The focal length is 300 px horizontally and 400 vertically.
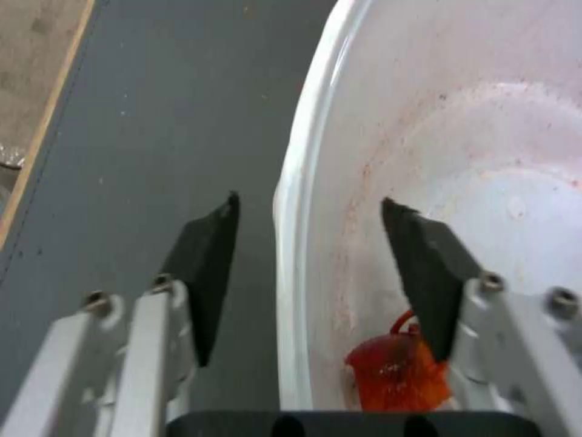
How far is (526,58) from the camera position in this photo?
0.510ft

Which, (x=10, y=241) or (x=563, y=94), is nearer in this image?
(x=10, y=241)

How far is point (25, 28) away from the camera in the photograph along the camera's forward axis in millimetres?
929

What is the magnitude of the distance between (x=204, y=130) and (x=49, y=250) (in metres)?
0.084

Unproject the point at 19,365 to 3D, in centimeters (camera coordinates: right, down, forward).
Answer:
(-10.8, 4.4, 11.6)

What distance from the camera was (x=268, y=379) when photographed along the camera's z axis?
0.139 m

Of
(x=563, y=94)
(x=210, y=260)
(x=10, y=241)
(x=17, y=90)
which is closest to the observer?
(x=210, y=260)

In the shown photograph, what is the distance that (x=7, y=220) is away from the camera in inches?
5.10

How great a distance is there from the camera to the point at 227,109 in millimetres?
175

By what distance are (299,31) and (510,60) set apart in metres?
0.129

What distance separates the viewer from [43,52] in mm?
922

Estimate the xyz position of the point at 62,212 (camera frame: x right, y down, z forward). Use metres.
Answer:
(-0.107, -0.002, 0.135)

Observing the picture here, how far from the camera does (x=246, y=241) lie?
0.155m

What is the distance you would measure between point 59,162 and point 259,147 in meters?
0.099

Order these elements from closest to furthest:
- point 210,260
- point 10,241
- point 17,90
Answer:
point 210,260 < point 10,241 < point 17,90

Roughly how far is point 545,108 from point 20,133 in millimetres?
1154

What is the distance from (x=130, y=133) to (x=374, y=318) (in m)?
0.146

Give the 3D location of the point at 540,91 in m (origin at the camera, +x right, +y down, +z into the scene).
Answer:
(0.136, -0.051, 0.158)

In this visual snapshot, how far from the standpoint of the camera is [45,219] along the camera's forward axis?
5.21 inches

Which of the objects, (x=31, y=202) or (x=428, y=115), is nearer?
(x=31, y=202)

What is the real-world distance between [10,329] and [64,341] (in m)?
0.081

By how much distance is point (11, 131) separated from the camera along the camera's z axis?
2.744 feet
